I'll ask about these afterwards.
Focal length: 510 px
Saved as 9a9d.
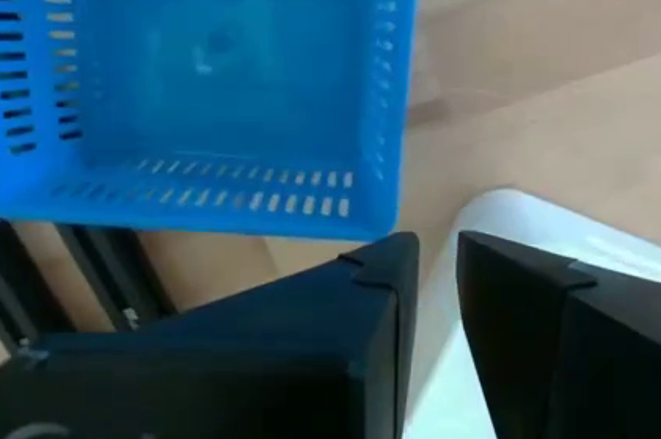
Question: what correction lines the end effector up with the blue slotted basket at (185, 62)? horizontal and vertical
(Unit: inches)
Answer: left by 4.0 / up by 0.9

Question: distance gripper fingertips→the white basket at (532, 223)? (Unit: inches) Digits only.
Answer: 5.5

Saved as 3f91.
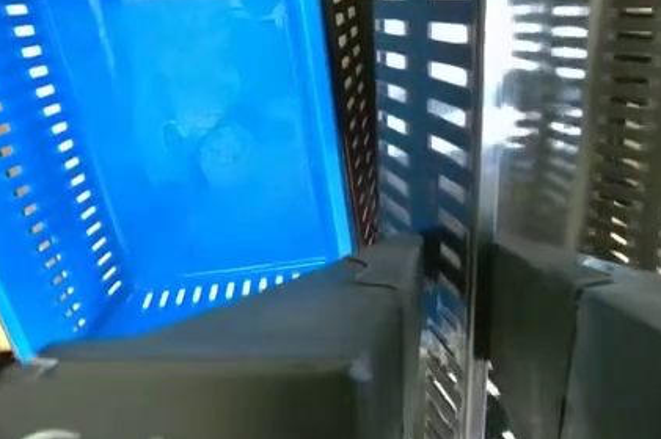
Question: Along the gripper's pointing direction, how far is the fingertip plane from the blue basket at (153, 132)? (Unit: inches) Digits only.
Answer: 6.0

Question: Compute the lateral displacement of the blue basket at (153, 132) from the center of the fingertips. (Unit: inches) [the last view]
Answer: left by 5.2

